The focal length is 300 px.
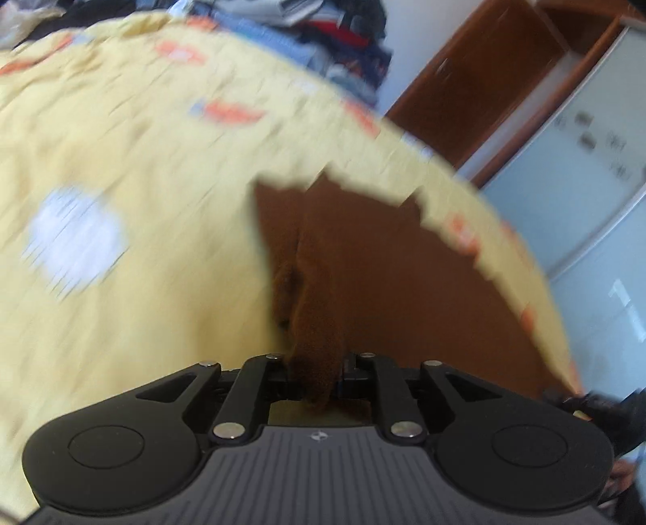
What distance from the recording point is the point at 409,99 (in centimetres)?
215.4

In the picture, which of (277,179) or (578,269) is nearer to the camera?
(277,179)

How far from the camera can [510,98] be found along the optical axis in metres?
2.024

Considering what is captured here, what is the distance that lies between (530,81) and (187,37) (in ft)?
9.479

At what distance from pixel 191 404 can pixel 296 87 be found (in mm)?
571

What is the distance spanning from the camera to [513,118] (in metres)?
2.063

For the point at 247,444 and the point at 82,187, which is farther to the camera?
the point at 82,187

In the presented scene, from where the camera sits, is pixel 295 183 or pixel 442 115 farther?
pixel 442 115

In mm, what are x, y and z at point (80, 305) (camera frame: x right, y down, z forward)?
(-121, 17, 117)

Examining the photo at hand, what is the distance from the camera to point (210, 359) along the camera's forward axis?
0.147m

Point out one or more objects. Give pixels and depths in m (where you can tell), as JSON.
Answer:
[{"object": "yellow carrot-print bed cover", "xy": [141, 202], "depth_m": 0.174}, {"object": "brown cloth", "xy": [363, 283]}]

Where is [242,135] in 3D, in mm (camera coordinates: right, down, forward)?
(-82, -143, 291)

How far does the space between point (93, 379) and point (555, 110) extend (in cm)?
196.1

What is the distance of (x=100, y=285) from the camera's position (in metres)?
0.130

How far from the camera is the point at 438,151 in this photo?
249.0 centimetres

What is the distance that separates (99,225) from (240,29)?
3.074ft

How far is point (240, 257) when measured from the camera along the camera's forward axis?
0.199 meters

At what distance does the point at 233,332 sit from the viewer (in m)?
0.164
